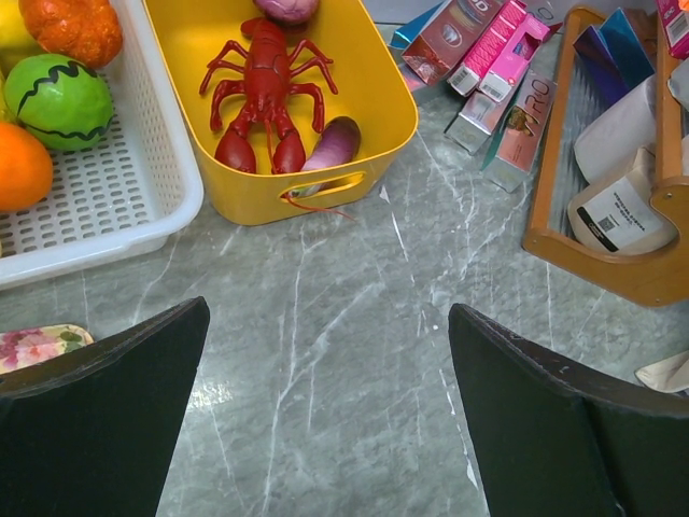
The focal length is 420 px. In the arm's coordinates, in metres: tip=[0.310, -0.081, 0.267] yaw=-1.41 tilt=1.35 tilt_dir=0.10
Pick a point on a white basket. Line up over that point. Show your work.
White basket: pixel (125, 193)
Where the gripper would land: (267, 406)
Offset right in the image: about -0.158 m
Offset up in the image: about 0.191 m
Image right, in the arm's axes = (cos(yaw), sin(yaw)) = (cos(-1.41), sin(-1.41)) = (0.160, -0.987)
Image up, in the arm's axes = (-sin(yaw), cos(yaw)) = (0.987, 0.160)
Move = offset right * image right + offset up * image up = -0.158 * (0.160, -0.987) + 0.191 * (0.987, 0.160) = (0.163, 0.187) m
New position = tip + move = (0.310, -0.081) + (0.163, 0.187) = (0.473, 0.106) m
Distance to move = sqrt(0.163^2 + 0.187^2) = 0.248 m
Already lined up (within 0.02 m)? 0.248 >= 0.02, so no
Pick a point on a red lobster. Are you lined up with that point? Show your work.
Red lobster: pixel (266, 85)
Where the gripper would land: (267, 406)
Offset right in the image: about -0.035 m
Offset up in the image: about 0.304 m
Image right, in the arm's axes = (cos(yaw), sin(yaw)) = (cos(-1.41), sin(-1.41)) = (0.160, -0.987)
Image up, in the arm's axes = (-sin(yaw), cos(yaw)) = (0.987, 0.160)
Move = offset right * image right + offset up * image up = -0.035 * (0.160, -0.987) + 0.304 * (0.987, 0.160) = (0.294, 0.083) m
New position = tip + move = (0.310, -0.081) + (0.294, 0.083) = (0.604, 0.002) m
Distance to move = sqrt(0.294^2 + 0.083^2) = 0.305 m
Lined up (within 0.02 m)? 0.305 >= 0.02, so no
